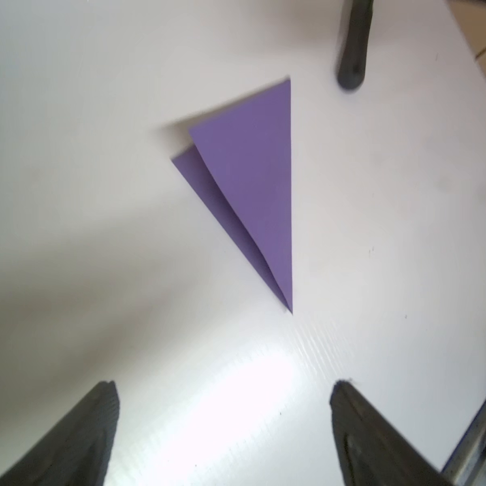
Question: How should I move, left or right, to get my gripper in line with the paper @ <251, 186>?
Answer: For the paper @ <251, 186>, it's right.

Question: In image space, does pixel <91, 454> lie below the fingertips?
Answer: Yes.

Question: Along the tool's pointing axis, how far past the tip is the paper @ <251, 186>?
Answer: 15.2 centimeters ahead.

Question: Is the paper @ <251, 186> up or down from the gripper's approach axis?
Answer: It's up.

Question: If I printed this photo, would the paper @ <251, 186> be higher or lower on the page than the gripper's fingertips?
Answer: In the photo, the paper @ <251, 186> appears higher than the gripper's fingertips.

